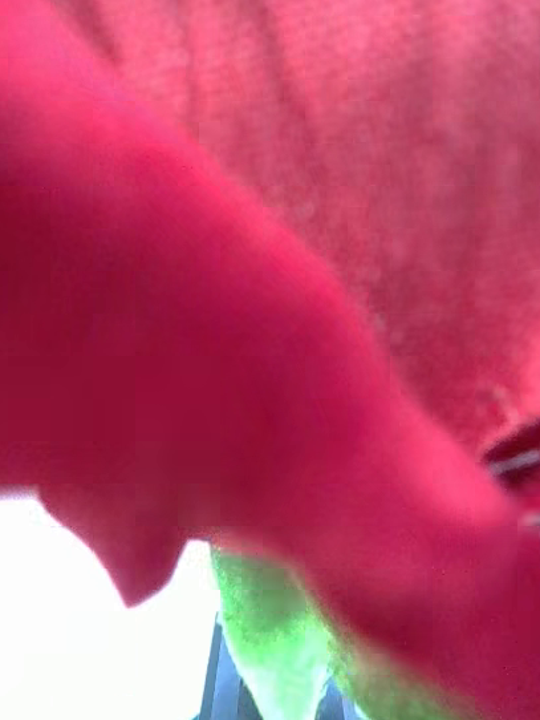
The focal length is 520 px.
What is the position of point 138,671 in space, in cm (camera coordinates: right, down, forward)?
(-9.4, 22.4, 37.5)

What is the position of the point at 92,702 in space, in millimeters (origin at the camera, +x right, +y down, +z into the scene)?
(-120, 232, 352)

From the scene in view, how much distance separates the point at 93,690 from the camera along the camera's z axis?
358 mm

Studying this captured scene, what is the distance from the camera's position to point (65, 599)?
402 mm

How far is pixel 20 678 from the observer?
1.155ft

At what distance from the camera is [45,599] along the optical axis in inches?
15.67

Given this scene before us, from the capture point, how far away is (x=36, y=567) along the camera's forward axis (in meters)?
0.416

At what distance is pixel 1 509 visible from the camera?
447 mm

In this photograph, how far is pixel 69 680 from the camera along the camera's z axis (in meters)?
0.359

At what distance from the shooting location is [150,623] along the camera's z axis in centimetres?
40.4

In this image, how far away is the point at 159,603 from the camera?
0.418 meters

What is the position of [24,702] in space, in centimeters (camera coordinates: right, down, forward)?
(-16.1, 22.5, 34.3)
